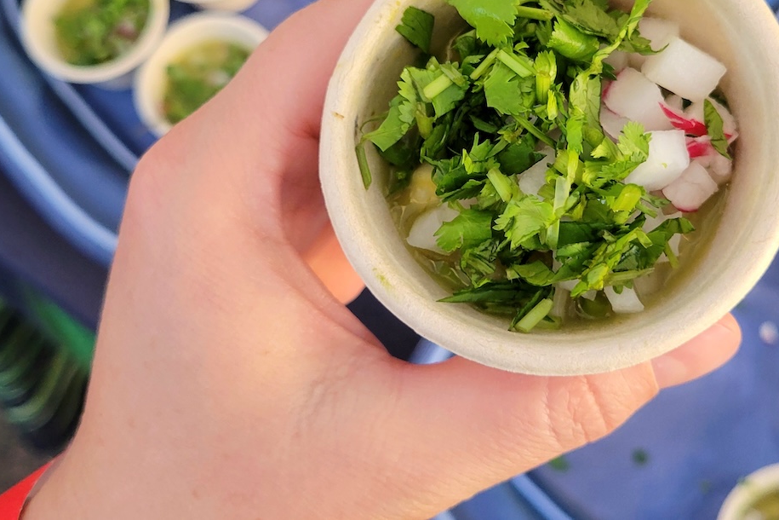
Input: What's the biggest dimension of the sliced radish at (684, 70)?
Output: 1.3 centimetres
Input: Compute the depth of the sliced radish at (684, 70) in camera coordinates.
Output: 15.8 centimetres
Input: So how far away from us is the green garnish at (504, 135) in this picture?
Output: 14.9 centimetres
